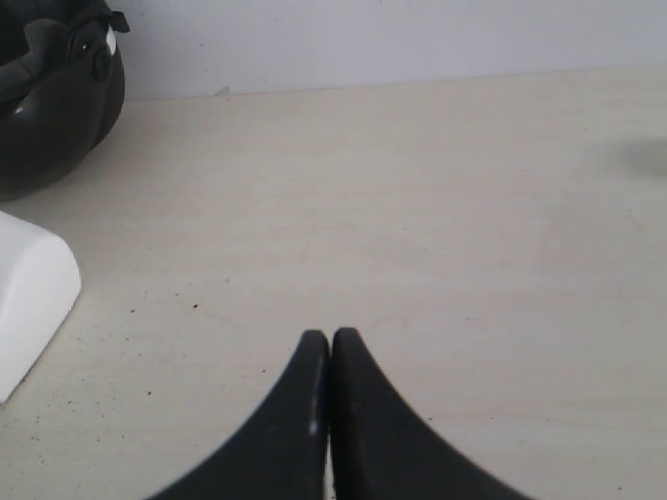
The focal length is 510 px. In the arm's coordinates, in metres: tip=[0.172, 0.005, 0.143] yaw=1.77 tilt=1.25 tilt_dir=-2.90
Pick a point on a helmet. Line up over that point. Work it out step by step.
Helmet: at (60, 63)
Where the gripper would land: below the image
Error right in the image ~ -0.240 m
Error up in the image ~ 0.368 m
Image right, in the arm's axes = (cos(yaw), sin(yaw)) = (cos(1.77), sin(1.77)) = (-0.198, 0.980)
Image up, in the arm's axes = (-sin(yaw), cos(yaw)) = (-0.980, -0.198)
Move = error right * image right + error up * image up = -0.240 * (-0.198, 0.980) + 0.368 * (-0.980, -0.198) = (-0.313, -0.308) m
Target = tip + move = (0.172, 0.005) + (-0.313, -0.308) = (-0.141, -0.303) m
Distance to move = sqrt((-0.313)**2 + (-0.308)**2) = 0.439 m
Lined up before moving (within 0.02 m)? 0.439 >= 0.02, so no
